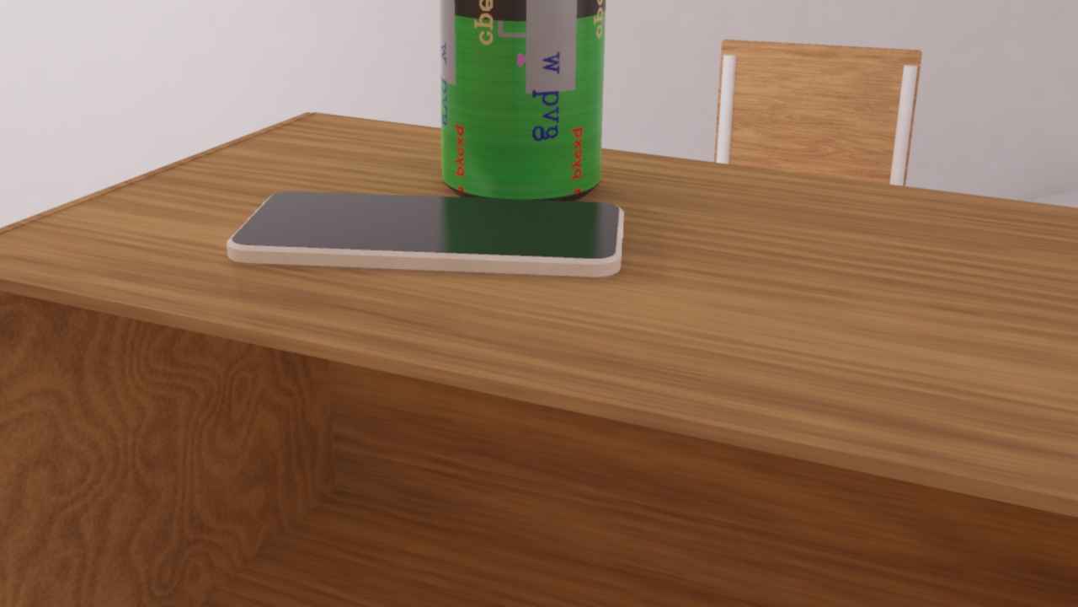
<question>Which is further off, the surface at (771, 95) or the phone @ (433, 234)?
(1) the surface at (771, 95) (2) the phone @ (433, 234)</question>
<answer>(1)</answer>
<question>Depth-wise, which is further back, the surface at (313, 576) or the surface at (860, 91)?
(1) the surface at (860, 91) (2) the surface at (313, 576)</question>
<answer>(1)</answer>
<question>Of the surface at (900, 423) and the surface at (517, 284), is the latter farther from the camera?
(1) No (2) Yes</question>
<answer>(2)</answer>
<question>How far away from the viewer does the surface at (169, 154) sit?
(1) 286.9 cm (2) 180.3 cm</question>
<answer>(1)</answer>
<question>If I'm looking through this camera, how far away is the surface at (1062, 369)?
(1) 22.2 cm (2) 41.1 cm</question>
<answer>(2)</answer>
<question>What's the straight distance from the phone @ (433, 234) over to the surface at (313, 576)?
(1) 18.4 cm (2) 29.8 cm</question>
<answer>(2)</answer>
